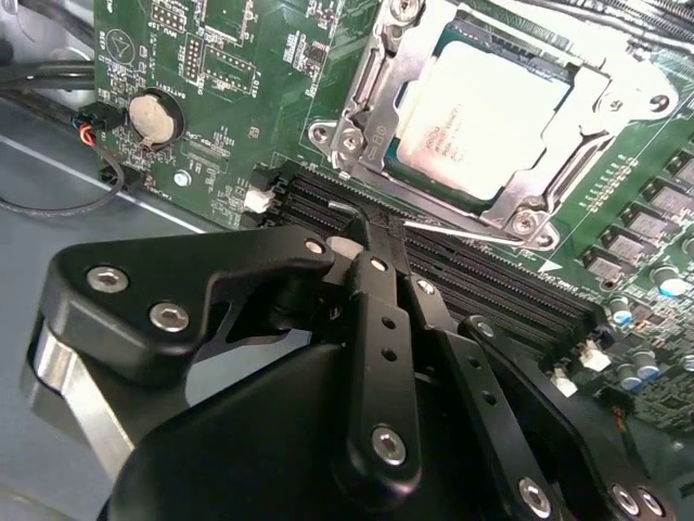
Input: What is the depth value of the cpu cover at [375, 131]?
Output: 5.9 inches.
Input: Which is further off, the thin silvery locking lever at [437, 228] or the spot at pixel [374, 398]?
Output: The thin silvery locking lever at [437, 228].
Input: The coin battery at [152, 115] or the spot at pixel [334, 51], which one's closer?
Output: The spot at pixel [334, 51].
Input: What's the camera depth reading for the spot at pixel [549, 155]?
Output: 5.4 inches.
Input: Pick the farther one: the spot at pixel [448, 341] or the spot at pixel [101, 395].
Output: The spot at pixel [448, 341].
